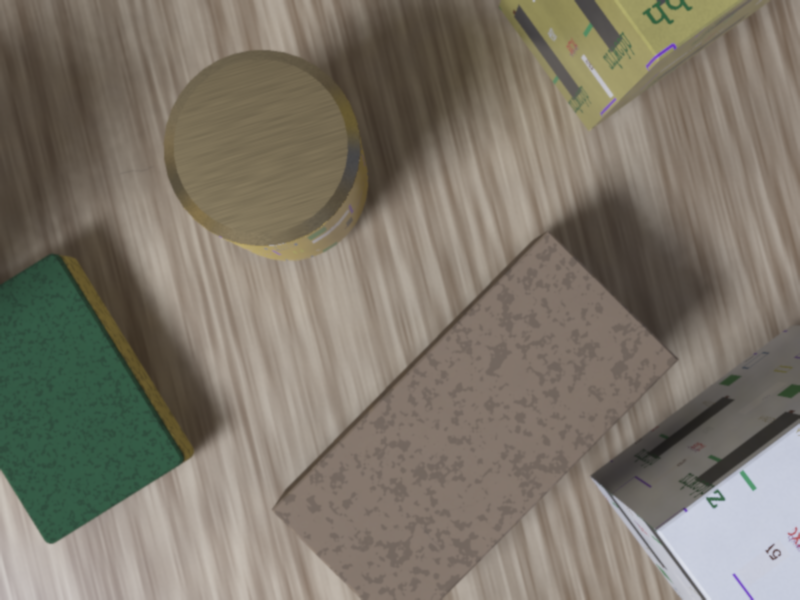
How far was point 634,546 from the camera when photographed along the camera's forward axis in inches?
23.27

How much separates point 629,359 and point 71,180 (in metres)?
0.24

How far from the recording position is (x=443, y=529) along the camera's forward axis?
526 mm

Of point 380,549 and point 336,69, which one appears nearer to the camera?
point 380,549

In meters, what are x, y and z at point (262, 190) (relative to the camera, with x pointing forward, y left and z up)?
(0.471, 0.046, 0.036)

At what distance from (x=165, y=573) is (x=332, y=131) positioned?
8.70 inches

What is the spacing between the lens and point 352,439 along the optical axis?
52.7 centimetres

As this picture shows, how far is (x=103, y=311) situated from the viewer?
22.84 inches

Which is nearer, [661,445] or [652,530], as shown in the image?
[652,530]

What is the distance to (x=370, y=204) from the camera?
1.946 ft

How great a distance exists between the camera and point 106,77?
594mm

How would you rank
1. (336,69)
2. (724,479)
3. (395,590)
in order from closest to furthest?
(724,479) → (395,590) → (336,69)

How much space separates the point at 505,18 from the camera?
0.59m

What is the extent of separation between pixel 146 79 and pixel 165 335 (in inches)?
4.23

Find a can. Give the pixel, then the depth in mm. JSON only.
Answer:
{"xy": [267, 155], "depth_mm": 471}

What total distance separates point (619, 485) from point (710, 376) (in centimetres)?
8.4

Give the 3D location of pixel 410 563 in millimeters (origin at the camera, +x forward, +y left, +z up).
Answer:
(526, -4, -98)

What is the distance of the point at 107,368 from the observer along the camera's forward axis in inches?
21.99
